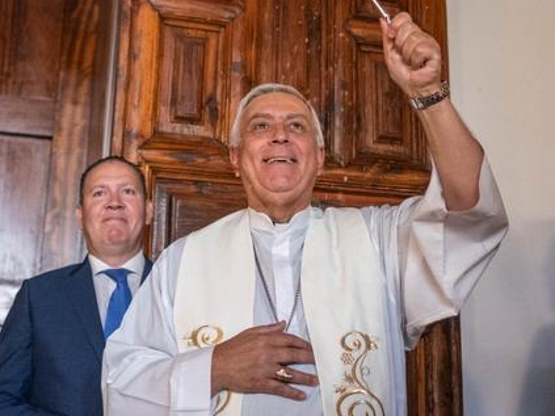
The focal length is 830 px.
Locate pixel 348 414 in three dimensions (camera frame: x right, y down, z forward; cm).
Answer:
(15, 45, 181)

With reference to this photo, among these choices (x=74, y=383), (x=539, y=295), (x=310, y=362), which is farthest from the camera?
(x=539, y=295)

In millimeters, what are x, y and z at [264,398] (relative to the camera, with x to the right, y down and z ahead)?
(-29, 425, 1858)

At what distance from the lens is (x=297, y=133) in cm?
207

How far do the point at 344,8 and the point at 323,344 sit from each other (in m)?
1.81

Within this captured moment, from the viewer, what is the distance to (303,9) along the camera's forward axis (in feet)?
10.7

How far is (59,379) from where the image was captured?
2273 millimetres

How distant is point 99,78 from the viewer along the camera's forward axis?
11.5ft

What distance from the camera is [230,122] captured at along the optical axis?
3048mm

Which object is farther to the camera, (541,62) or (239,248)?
(541,62)

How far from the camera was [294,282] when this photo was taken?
207cm

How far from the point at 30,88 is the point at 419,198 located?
2289mm

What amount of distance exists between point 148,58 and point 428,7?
1.18m

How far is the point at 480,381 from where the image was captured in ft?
11.3

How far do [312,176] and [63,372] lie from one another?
2.86 feet

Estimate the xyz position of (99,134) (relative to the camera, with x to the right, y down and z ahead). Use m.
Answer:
(-0.72, -0.30, 3.34)

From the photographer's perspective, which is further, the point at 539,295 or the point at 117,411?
the point at 539,295

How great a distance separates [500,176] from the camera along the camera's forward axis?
12.1 feet

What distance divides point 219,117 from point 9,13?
1247 mm

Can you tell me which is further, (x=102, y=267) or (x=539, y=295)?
(x=539, y=295)

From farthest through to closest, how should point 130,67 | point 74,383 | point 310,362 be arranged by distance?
point 130,67 > point 74,383 > point 310,362

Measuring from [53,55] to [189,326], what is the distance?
206 centimetres

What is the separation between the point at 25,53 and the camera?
3.64 metres
